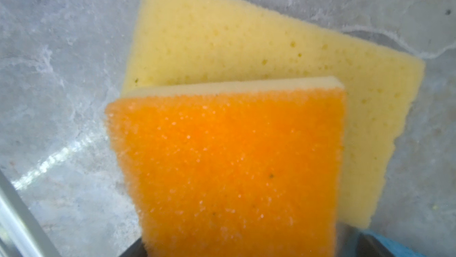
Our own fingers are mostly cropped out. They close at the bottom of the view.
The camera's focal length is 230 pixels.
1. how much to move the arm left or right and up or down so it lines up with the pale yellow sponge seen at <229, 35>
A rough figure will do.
left by 1cm / up by 7cm
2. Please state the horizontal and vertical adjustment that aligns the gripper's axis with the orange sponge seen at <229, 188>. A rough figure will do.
left by 1cm / up by 4cm
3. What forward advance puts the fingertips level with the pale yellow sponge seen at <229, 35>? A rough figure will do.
about 4cm
